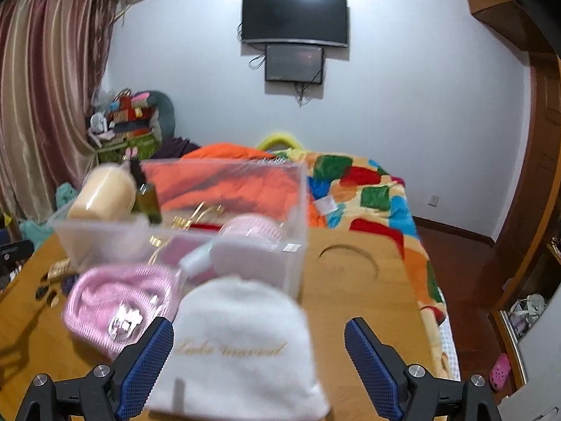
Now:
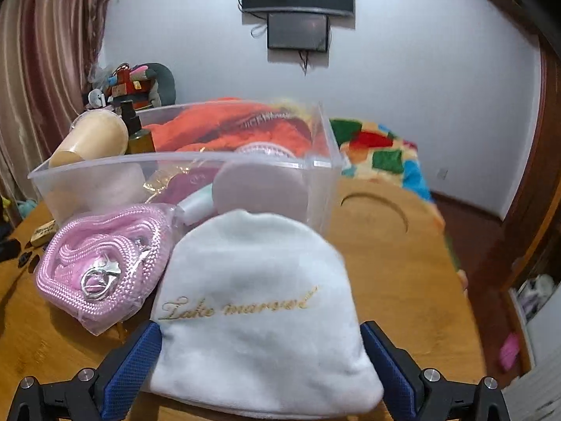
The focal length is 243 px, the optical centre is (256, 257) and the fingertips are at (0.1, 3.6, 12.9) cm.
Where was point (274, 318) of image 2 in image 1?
[257, 360]
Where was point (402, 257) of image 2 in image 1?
[368, 305]
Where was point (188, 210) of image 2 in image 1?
[189, 265]
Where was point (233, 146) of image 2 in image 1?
[227, 199]
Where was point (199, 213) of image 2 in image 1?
[199, 267]
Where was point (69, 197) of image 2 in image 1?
[86, 245]
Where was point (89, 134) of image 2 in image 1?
[104, 192]
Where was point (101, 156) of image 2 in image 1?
[114, 213]
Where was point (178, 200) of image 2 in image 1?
[181, 255]
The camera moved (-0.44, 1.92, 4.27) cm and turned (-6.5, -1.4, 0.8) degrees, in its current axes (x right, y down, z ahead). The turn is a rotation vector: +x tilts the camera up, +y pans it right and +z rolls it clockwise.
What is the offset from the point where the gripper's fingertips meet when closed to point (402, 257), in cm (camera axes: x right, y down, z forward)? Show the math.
Same point in image 1: (368, 305)
Lens distortion: too large to triangulate
Depth ≈ 16.8 cm
Right of the camera ≈ 11.6 cm
Down from the camera ≈ 0.0 cm
Offset = (right, down, depth) - fingertips = (11.6, 0.0, 16.8) - (0.1, 3.6, 12.9) = (11.5, -3.6, 3.9) cm
Between the fingers? no
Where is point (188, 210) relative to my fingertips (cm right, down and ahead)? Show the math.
Same point in image 1: (189, 265)
Lens distortion: too large to triangulate
Depth ≈ 13.8 cm
Right of the camera ≈ -4.1 cm
Down from the camera ≈ -2.8 cm
Offset = (right, down, depth) - fingertips = (-4.1, -2.8, 13.8) - (0.1, 3.6, 12.9) = (-4.2, -6.4, 0.9) cm
Between the fingers? no
